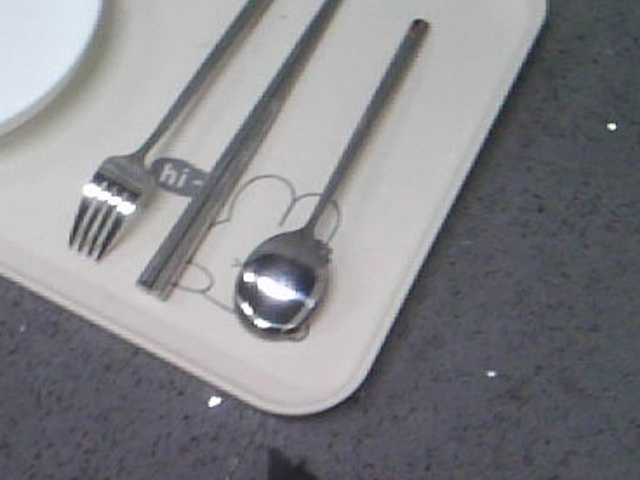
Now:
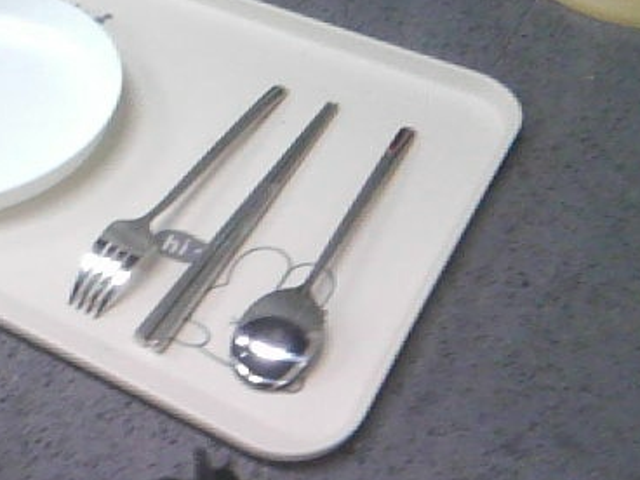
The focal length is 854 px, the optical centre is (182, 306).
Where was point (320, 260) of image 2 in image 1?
[326, 190]
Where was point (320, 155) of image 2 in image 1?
[329, 59]
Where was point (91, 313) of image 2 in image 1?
[92, 257]
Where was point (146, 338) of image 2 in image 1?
[149, 286]
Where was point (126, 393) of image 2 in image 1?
[130, 344]
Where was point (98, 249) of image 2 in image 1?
[94, 187]
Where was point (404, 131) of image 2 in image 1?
[416, 24]
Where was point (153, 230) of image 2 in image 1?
[149, 162]
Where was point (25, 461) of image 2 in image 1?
[35, 420]
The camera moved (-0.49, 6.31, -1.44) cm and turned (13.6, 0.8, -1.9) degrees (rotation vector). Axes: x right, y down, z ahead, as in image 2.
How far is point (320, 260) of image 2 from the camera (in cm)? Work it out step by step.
In image 1: (326, 190)
Lens distortion: small
Without the rotation = (326, 190) rotated by (-13.6, -0.8, 1.9) degrees = (314, 398)
Disparity in y = 398 - 260 = 138 px
Pixels from centre = 398 - 306 = 92 px
Depth = (focal length * move down - pixels from centre * move ahead) / disparity = (854 * 6.31 - 92 * (-1.44)) / 138 = (5388.74 - (-132.48)) / 138 = 5521.22 / 138 = 40.0 cm
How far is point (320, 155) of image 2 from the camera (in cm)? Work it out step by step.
In image 1: (329, 59)
Lens distortion: small
Without the rotation = (329, 59) rotated by (-13.6, -0.8, 1.9) degrees = (316, 273)
Disparity in y = 273 - 155 = 118 px
Pixels from centre = 273 - 306 = -33 px
Depth = (focal length * move down - pixels from centre * move ahead) / disparity = (854 * 6.31 - (-33) * (-1.44)) / 118 = (5388.74 - 47.52) / 118 = 5341.22 / 118 = 45.3 cm
